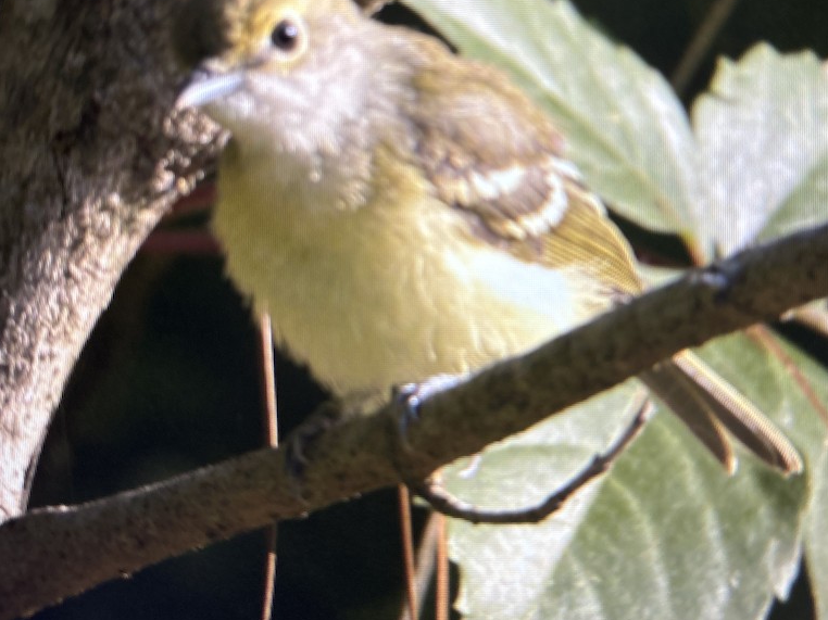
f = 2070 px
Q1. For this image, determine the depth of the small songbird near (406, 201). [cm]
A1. I'd estimate 28.8 centimeters.

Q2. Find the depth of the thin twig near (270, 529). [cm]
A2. Roughly 30.5 centimeters.

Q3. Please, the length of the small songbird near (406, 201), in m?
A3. It comes to about 0.107 meters.

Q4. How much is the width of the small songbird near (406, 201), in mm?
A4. roughly 49 millimeters

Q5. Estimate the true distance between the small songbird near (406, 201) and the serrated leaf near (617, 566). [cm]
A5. Roughly 6.6 centimeters in a straight line.

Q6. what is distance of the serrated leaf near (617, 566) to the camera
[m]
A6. Somewhere near 0.308 meters.

